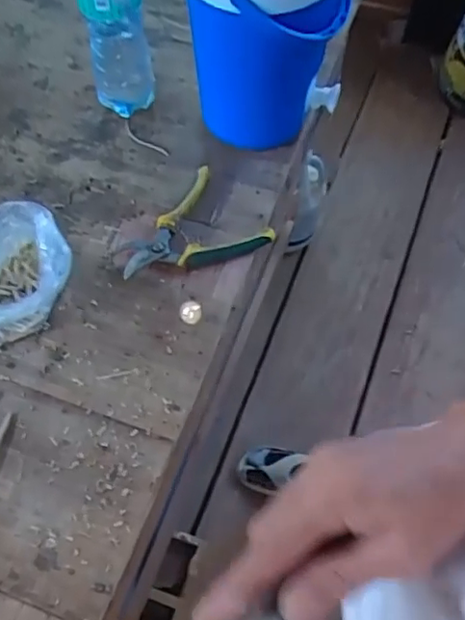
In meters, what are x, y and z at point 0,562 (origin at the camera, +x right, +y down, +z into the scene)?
(-0.230, 0.250, 0.555)

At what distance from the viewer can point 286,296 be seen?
4.945 ft

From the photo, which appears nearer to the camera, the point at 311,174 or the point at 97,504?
the point at 97,504

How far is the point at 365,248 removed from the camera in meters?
1.619

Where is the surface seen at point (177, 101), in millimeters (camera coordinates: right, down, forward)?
(-79, -291, 858)

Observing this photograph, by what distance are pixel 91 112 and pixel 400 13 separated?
1727mm

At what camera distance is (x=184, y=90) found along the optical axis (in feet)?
2.849

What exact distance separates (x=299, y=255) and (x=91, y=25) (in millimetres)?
938

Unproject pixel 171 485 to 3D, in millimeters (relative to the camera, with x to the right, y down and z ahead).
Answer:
(-129, 375, 1223)

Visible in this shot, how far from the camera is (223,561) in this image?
1.213 meters

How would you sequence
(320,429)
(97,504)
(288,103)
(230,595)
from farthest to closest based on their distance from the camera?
(320,429)
(288,103)
(97,504)
(230,595)

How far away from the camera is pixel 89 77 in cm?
85.6

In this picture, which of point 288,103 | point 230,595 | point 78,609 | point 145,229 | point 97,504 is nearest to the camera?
point 230,595

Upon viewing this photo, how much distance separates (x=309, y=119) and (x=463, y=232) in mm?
1047

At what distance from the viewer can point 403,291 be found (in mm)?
1612

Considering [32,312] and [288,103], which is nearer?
[32,312]

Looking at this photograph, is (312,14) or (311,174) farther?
(311,174)

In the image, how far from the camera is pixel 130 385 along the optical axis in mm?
642

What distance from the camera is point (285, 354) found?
1446mm

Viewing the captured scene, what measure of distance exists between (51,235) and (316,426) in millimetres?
910

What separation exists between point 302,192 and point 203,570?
34.63 inches

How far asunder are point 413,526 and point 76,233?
58.4 centimetres

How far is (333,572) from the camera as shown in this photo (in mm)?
267
